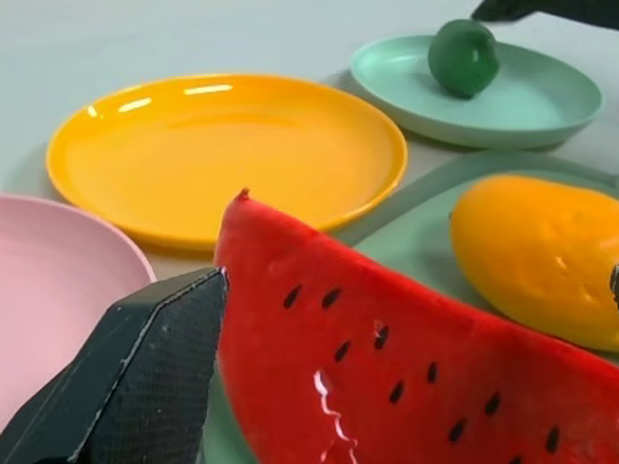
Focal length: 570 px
If the yellow mango were picked up and set down at the watermelon, which way would it have moved across the image: left or right? Answer: Left.
If the dark green fruit at 461,53 were slid to the yellow mango, which way would it move in the image, down or up? Answer: Down.
Does the dark green fruit at 461,53 measure more than 3cm in width? Yes or no? Answer: Yes.
Does the dark green fruit at 461,53 lie closer to the camera than the yellow mango, or farther from it? Answer: Farther.
Toward the yellow mango, does the watermelon need to move up or down in the image? Answer: Up.
